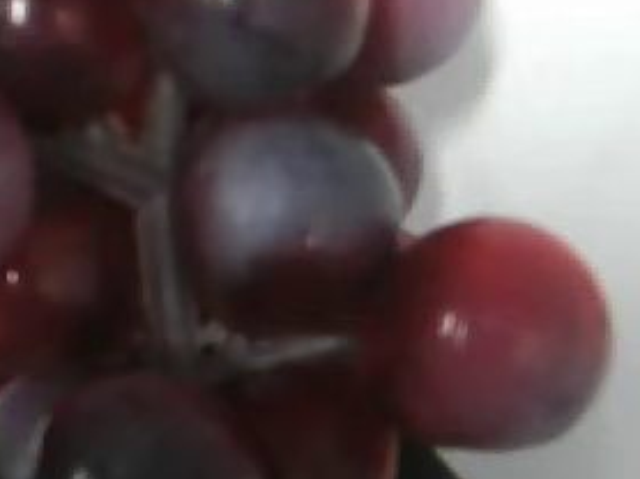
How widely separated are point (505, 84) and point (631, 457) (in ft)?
0.147

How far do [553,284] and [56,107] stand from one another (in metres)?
0.044

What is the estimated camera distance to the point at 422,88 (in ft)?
0.430

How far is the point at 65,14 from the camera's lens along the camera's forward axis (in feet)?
0.306

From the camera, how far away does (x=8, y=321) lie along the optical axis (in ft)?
0.336

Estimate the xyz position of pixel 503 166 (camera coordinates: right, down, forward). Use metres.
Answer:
(0.021, -0.008, 0.131)

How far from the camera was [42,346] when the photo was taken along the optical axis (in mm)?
104

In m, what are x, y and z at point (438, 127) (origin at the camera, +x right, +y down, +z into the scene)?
(0.013, -0.013, 0.131)

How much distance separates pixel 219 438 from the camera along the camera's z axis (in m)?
0.087

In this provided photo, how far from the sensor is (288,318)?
9.9 centimetres

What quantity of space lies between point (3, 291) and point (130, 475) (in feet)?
0.091

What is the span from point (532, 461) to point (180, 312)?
50mm

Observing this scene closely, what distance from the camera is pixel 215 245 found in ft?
0.316

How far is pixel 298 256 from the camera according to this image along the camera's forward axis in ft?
0.313

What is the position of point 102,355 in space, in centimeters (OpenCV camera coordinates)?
(-2.1, 1.1, 10.8)

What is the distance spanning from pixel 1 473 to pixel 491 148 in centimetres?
6.6

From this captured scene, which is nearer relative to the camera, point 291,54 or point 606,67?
point 291,54

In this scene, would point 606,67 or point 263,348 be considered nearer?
point 263,348

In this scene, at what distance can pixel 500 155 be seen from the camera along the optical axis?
13.1cm
